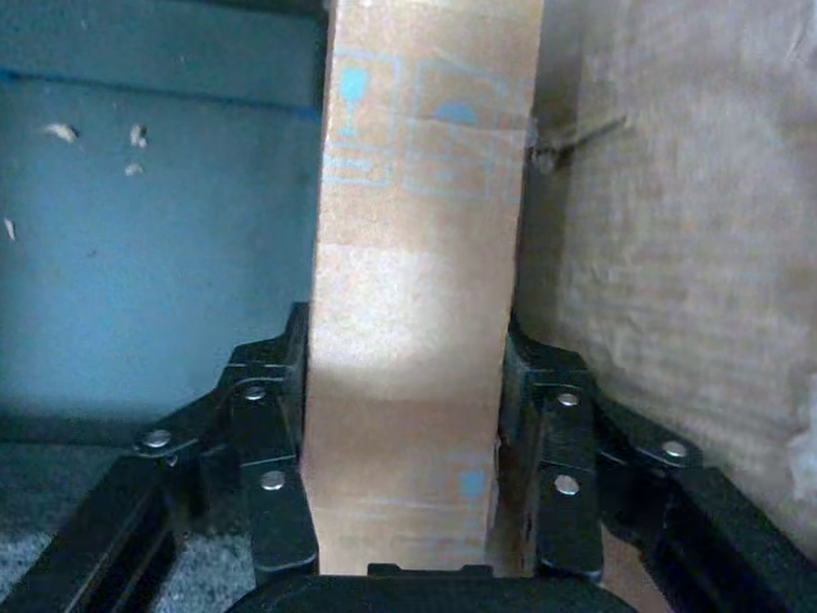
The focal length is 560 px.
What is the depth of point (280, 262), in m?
0.284
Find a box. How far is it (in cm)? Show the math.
Position in the image: (415, 321)
Edges: (314, 277), (512, 293)
Apparent size = √((512 − 314)² + (293 − 277)²) = 199 px
True size ≈ 5.0 cm
Depth = focal length × true size ÷ apparent size = 560 × 5.0 ÷ 199 = 14.1 cm
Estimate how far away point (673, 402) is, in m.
0.121
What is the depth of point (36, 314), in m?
0.272
